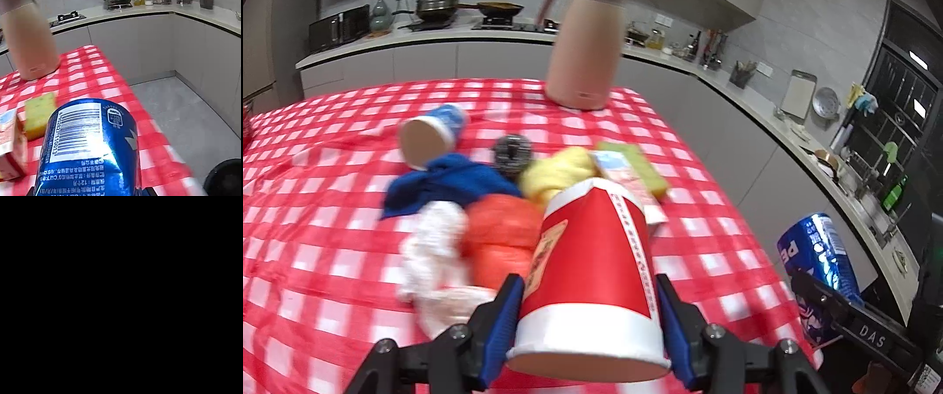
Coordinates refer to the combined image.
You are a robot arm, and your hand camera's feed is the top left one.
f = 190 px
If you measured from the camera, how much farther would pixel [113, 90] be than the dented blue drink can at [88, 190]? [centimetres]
29.3 centimeters.
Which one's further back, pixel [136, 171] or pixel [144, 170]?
Pixel [144, 170].
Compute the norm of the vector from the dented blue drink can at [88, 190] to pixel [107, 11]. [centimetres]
199.1 centimeters.
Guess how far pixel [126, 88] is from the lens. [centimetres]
37.5 centimeters.
